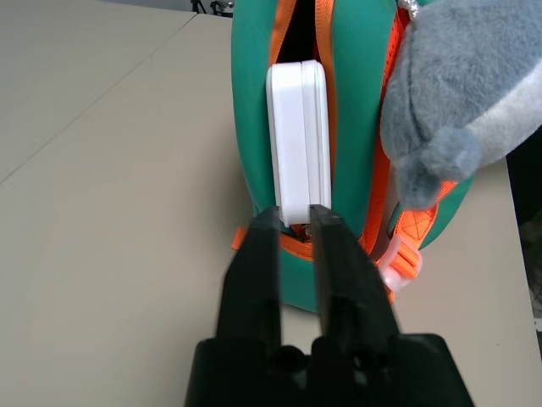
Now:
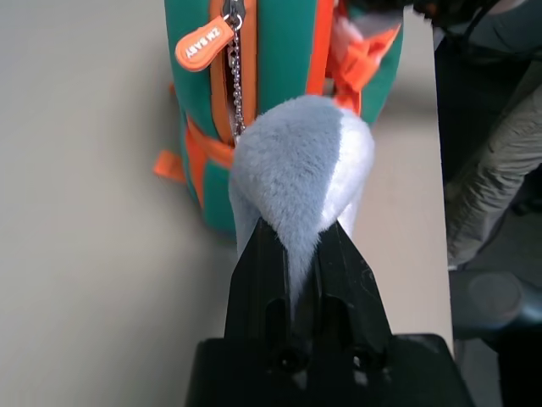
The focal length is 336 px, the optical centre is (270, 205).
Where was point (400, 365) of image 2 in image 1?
on the gripper
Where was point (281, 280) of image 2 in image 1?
on the gripper
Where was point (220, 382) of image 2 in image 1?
on the gripper
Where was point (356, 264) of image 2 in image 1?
on the gripper
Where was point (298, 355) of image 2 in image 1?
on the gripper
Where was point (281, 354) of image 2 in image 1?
on the gripper
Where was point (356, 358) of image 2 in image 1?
on the gripper
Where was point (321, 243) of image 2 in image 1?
on the gripper
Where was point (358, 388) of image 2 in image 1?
on the gripper
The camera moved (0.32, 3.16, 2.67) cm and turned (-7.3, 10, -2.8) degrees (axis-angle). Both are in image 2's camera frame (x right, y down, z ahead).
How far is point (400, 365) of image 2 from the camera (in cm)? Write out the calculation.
In image 1: it moves with the camera, so can't triangulate
Estimated depth ≈ 5.9 cm
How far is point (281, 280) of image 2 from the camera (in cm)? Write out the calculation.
In image 1: it moves with the camera, so can't triangulate
Estimated depth ≈ 8.7 cm
